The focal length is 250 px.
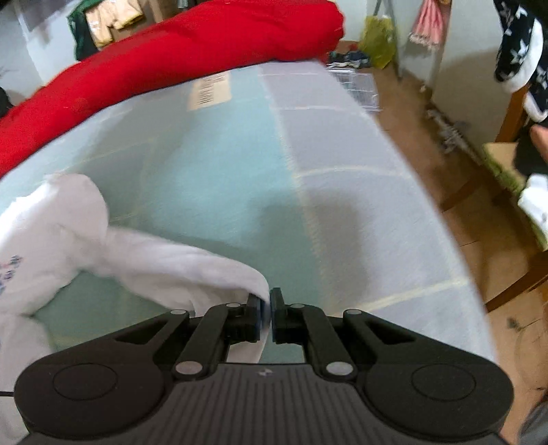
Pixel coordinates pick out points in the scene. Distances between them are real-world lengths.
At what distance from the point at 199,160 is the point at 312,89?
270mm

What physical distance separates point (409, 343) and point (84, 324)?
28.6 cm

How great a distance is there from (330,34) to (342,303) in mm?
530

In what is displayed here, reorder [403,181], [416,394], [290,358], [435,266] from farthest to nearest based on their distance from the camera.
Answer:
[403,181]
[435,266]
[290,358]
[416,394]

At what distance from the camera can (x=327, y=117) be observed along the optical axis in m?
0.37

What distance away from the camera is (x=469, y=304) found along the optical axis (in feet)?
0.67

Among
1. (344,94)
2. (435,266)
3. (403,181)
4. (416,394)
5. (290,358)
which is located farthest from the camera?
(344,94)

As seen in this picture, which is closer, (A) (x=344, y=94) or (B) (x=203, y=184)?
(B) (x=203, y=184)

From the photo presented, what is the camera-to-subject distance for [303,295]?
0.23 m

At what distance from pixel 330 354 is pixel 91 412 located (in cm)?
6.7

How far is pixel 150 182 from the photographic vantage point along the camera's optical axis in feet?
1.07

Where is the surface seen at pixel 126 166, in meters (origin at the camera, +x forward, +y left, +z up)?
(0.349, 0.214, 0.108)

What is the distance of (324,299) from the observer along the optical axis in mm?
227

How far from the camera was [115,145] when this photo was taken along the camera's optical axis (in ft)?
1.27

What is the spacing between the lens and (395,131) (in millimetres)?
1183

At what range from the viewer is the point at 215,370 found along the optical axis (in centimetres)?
6.2

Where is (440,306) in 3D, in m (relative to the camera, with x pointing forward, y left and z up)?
(0.209, -0.182, -0.073)

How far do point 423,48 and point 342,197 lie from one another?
1.81m

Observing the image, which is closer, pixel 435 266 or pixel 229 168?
pixel 435 266

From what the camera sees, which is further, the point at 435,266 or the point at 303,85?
the point at 303,85

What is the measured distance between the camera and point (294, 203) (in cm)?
28.5

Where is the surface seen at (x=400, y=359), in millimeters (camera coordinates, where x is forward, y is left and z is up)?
(60, -40, -36)

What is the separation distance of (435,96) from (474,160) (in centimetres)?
50.7
